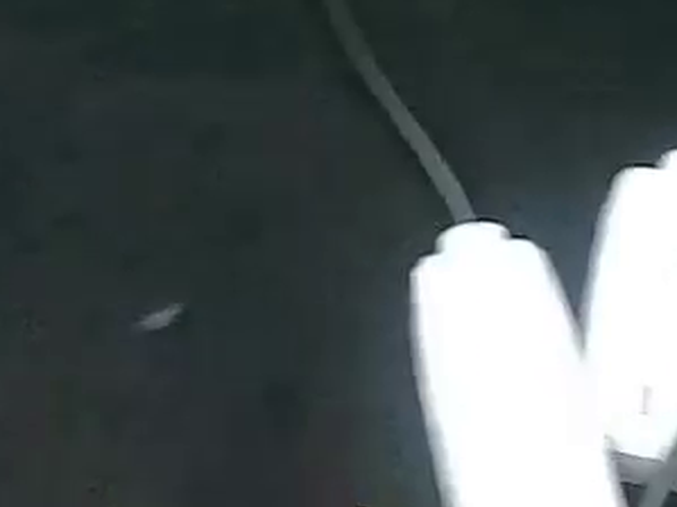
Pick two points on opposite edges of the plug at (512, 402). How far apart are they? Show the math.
Physical size ≈ 2.3 cm
Opposite edges: (427, 423), (590, 383)
Apparent size = √((590 - 427)² + (423 - 383)²) = 168 px
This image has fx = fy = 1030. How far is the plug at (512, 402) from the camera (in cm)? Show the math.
Depth = focal length · physical size / apparent size = 1030 · 2.3 / 168 = 14.1 cm
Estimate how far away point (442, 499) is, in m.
0.164
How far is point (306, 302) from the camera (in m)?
0.175
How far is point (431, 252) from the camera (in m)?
0.176
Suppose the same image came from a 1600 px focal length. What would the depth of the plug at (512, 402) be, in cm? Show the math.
Depth = focal length · physical size / apparent size = 1600 · 2.3 / 168 = 21.9 cm
